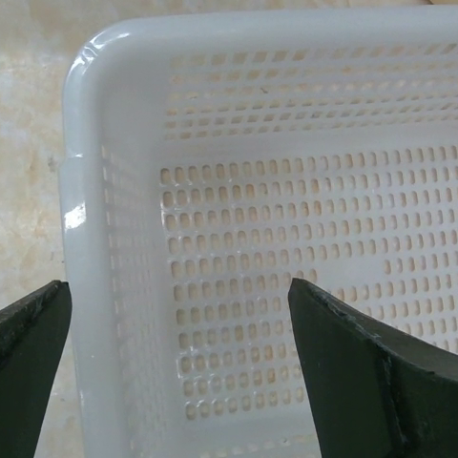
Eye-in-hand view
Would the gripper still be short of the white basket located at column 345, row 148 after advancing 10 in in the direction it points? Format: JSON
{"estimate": false}

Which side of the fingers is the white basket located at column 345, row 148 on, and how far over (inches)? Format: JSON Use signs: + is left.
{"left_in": -4.7}

